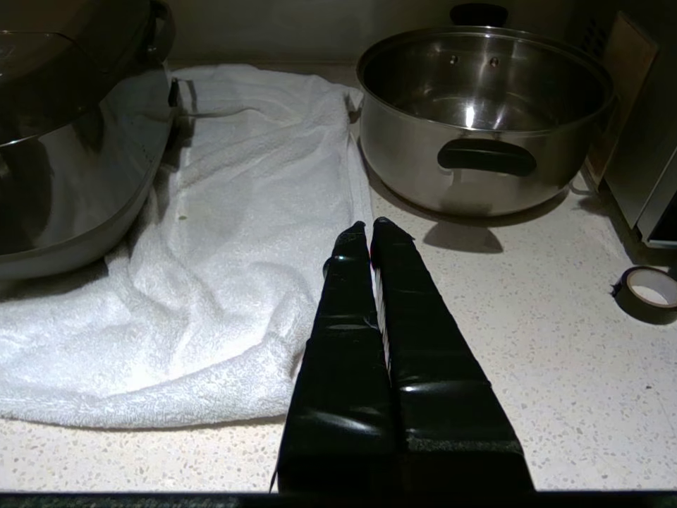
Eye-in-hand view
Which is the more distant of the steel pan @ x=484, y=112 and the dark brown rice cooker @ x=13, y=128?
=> steel pan
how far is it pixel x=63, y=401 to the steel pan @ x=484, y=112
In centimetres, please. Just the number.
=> 52.8
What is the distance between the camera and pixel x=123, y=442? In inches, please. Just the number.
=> 12.4
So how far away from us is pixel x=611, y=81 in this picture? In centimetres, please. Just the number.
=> 44.8
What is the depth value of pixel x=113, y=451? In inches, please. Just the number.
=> 12.3
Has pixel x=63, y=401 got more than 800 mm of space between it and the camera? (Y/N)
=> N
